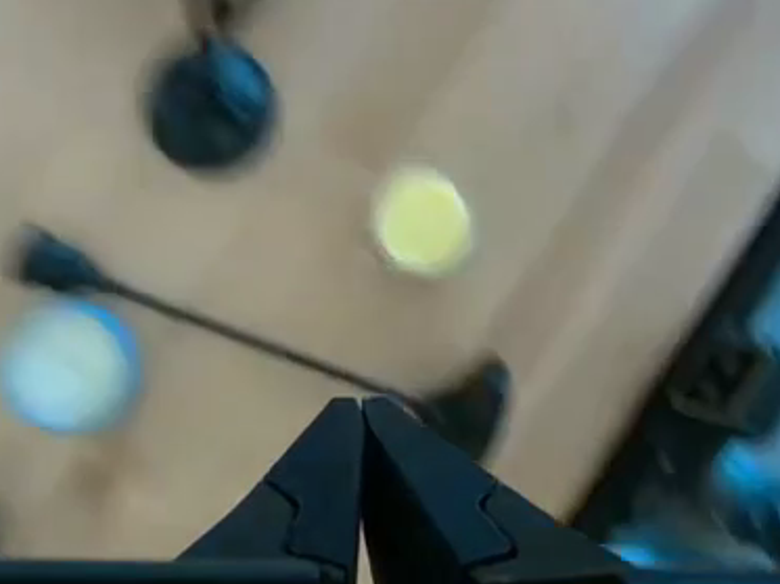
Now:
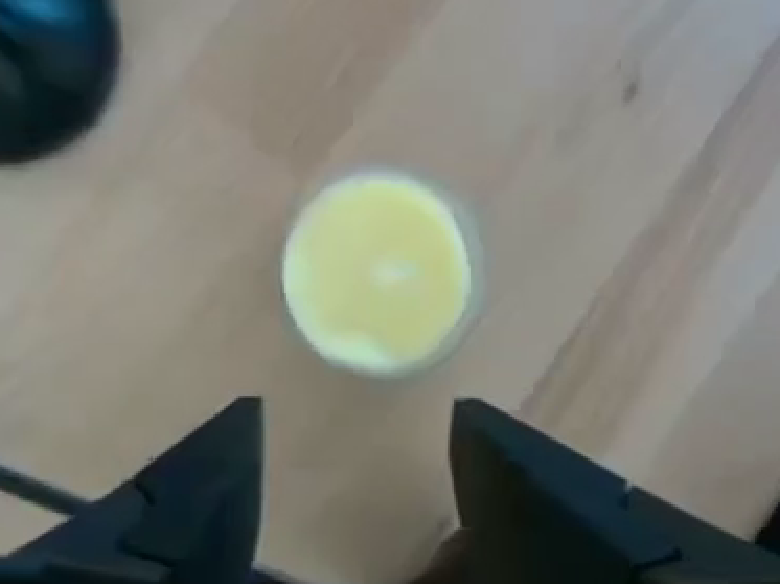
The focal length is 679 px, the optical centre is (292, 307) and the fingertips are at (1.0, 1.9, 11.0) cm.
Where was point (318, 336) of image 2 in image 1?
[393, 251]
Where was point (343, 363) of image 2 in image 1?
[406, 266]
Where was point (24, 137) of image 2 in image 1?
[225, 158]
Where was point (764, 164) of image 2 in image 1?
[644, 162]
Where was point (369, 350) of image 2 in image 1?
[419, 258]
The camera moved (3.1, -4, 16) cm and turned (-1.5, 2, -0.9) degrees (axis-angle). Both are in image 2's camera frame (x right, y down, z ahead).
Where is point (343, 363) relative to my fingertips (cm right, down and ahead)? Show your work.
Same point in image 1: (406, 266)
Lens distortion: small
Corrected for the turn = (406, 266) rotated by (1.5, -2, 0.9) degrees = (383, 250)
Shift in y = 250 - 363 = -113 px
Pixels from centre = 250 - 307 = -57 px
Depth = (focal length * move down - pixels from centre * move ahead) / shift = (679 * (-4) - (-57) * 16) / (-113) = (-2716 - (-912)) / (-113) = -1804 / (-113) = 16.0 cm
Right of the camera = (x - centre x) * depth / focal length = (343 - 292) * 16.0 / 679 = 1.2 cm
Down from the camera = (y - centre y) * depth / focal length = (363 - 307) * 16.0 / 679 = 1.3 cm
Offset = (right, down, depth) - fingertips = (1.2, 1.3, 16.0) - (1.0, 1.9, 11.0) = (0.2, -0.6, 5.0) cm
Between the fingers? no
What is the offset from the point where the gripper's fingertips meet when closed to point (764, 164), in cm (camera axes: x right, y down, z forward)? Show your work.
Same point in image 1: (644, 162)
Lens distortion: small
Corrected for the turn = (644, 162) rotated by (1.5, -2, 0.9) degrees = (619, 151)
Shift in x = 619 - 764 = -145 px
Pixels from centre = 619 - 292 = 327 px
Depth = (focal length * move right - pixels from centre * move ahead) / shift = (679 * 3.1 - 327 * 16) / (-145) = (2104.9 - 5232) / (-145) = -3127.1 / (-145) = 21.6 cm
Right of the camera ≈ 15.2 cm
Down from the camera ≈ -4.6 cm
Offset = (right, down, depth) - fingertips = (15.2, -4.6, 21.6) - (1.0, 1.9, 11.0) = (14.2, -6.5, 10.6) cm
Between the fingers? no
